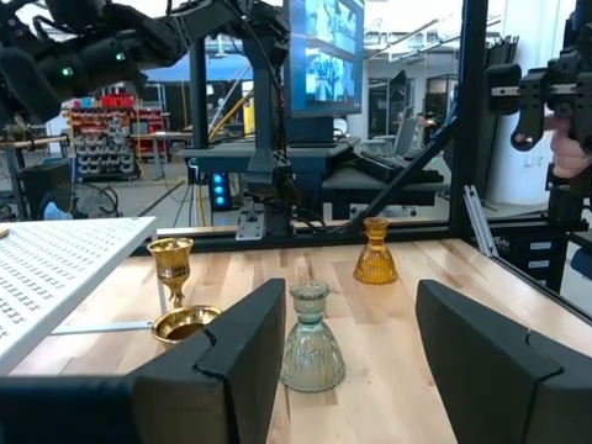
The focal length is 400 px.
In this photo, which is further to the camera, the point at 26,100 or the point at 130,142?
the point at 130,142

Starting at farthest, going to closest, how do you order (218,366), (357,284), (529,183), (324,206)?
1. (529,183)
2. (324,206)
3. (357,284)
4. (218,366)

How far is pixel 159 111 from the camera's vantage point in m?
3.869

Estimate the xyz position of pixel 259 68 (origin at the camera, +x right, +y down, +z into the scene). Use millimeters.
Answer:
(-60, -258, 676)

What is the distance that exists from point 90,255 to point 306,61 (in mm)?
877

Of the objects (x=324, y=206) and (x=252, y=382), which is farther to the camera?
(x=324, y=206)

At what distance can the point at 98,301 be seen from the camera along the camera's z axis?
1.876 ft

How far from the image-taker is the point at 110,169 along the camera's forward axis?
3774 millimetres

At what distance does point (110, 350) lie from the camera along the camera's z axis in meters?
0.459

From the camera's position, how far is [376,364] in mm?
427

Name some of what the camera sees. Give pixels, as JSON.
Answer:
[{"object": "grey-green glass holder", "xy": [311, 339]}]

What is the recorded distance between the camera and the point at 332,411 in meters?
0.363

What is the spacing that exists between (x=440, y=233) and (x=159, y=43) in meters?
0.613

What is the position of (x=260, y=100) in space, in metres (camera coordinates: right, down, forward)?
(-0.058, -0.204, 0.675)

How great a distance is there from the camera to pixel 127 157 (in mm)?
3796

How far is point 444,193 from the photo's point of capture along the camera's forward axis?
84.1 centimetres

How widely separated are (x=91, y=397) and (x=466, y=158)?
0.826 metres

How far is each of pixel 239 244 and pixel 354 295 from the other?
10.94 inches
